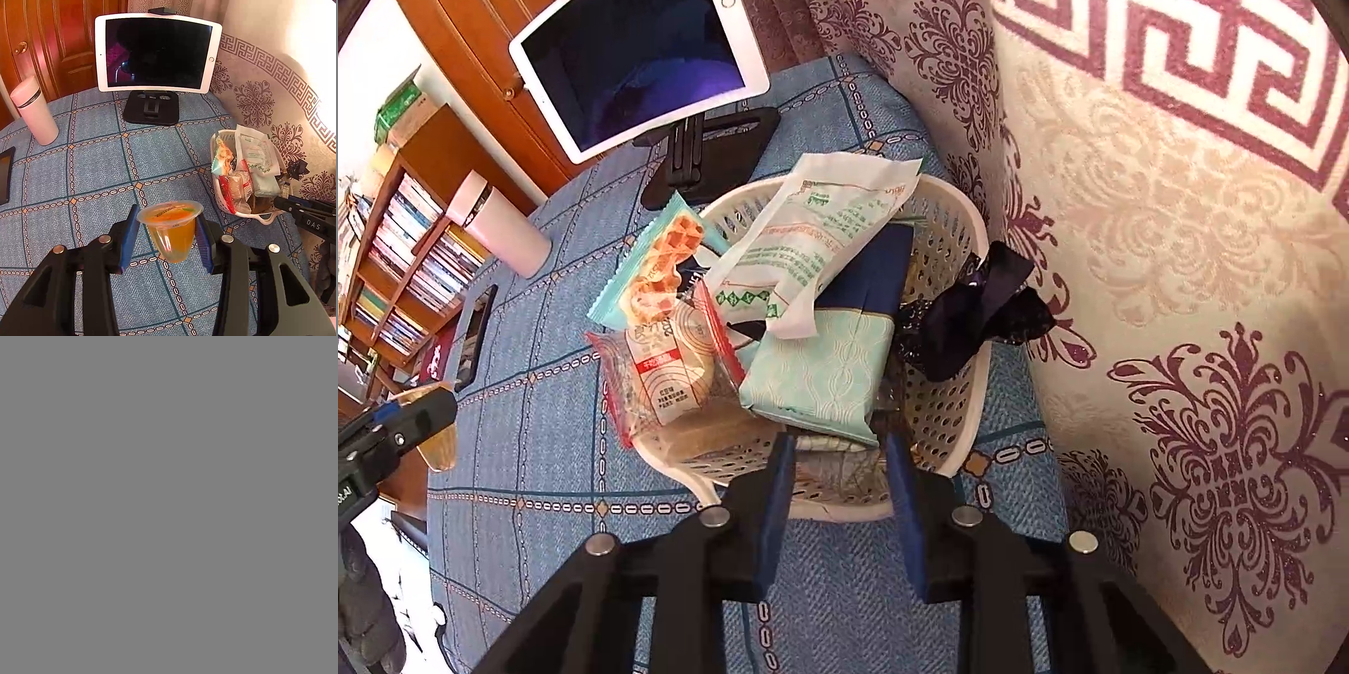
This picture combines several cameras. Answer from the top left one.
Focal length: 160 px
> Tell me the distance between the camera and the pink flask @ (34,111). (Unit: inches) Roughly is fine. Leave out the unit.
9
> Tell me the distance between the camera and the bench @ (89,168). (Unit: inches) Roughly is fine. Leave out the unit.
11
> Tell me the distance between the camera and the orange jelly cup @ (170,230). (Unit: inches) Roughly is fine. Leave out the unit.
4
> Tell me the distance between the camera and the patterned curtain @ (257,101). (Unit: inches) Roughly is fine. Leave out the unit.
13
> Tell me the distance between the camera and the tablet @ (156,52). (Unit: inches) Roughly is fine. Leave out the unit.
9
> Tell me the distance between the camera and the spot at pixel (144,239). (Unit: inches) Roughly is fine. Leave out the unit.
9
> How far is it from the patterned curtain @ (257,101) over to the orange jelly cup @ (170,230), in inches? Roughly is fine. Leave out the unit.
16
> distance camera the spot at pixel (163,113)
(Unit: inches) Roughly is fine. Leave out the unit.
15
